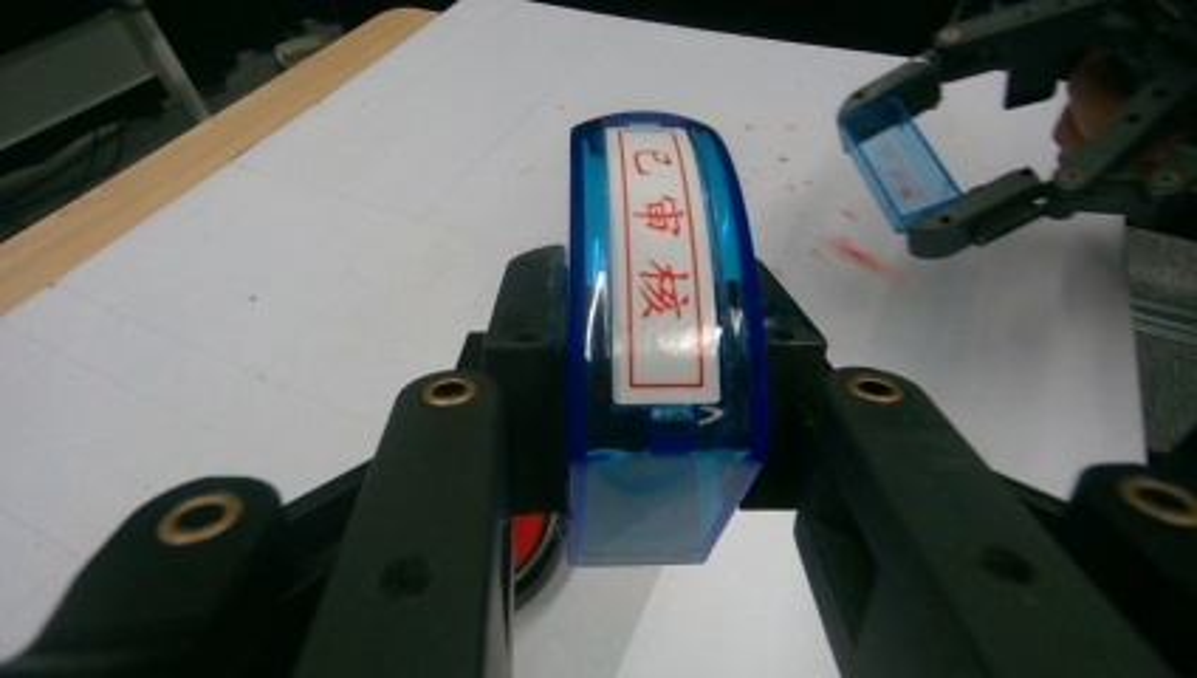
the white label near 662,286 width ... 12 mm
